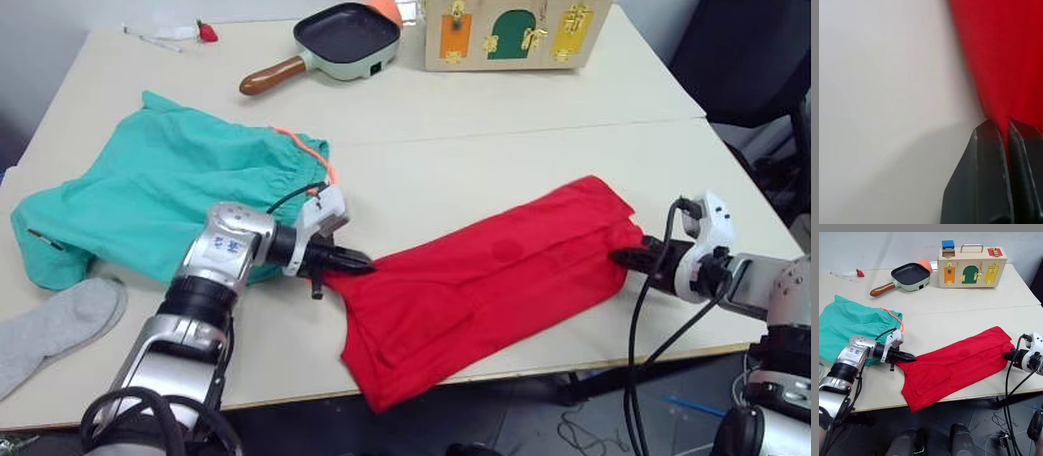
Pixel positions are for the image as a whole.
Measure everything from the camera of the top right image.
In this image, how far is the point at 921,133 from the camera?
0.313 ft

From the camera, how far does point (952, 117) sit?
0.101 metres

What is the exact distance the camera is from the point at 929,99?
10.2 centimetres

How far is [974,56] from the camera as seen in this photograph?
0.102m

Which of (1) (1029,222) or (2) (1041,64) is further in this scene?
(2) (1041,64)

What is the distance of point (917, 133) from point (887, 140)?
0.010 metres

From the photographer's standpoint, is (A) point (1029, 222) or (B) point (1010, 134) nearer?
(A) point (1029, 222)

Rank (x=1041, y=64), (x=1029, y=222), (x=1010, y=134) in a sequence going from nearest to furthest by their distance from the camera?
1. (x=1029, y=222)
2. (x=1010, y=134)
3. (x=1041, y=64)

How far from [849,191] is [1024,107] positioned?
2.50 inches

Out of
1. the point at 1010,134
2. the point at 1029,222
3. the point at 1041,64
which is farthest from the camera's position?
the point at 1041,64

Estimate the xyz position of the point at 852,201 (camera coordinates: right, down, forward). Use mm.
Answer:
(-22, 25, 82)

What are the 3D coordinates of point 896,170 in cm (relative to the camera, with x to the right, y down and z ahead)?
(-1.0, 1.8, 8.8)

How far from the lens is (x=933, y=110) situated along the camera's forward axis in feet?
0.329

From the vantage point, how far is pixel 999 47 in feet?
0.345

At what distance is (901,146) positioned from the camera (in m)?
0.092

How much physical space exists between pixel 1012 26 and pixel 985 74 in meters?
0.033

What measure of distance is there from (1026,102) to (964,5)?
47mm

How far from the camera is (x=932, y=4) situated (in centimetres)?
11.8

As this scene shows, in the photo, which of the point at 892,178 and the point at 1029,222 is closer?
the point at 1029,222

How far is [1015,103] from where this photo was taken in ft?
0.318

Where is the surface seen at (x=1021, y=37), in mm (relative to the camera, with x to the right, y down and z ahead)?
(38, -32, 114)

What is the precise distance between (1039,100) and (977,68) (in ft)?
0.091
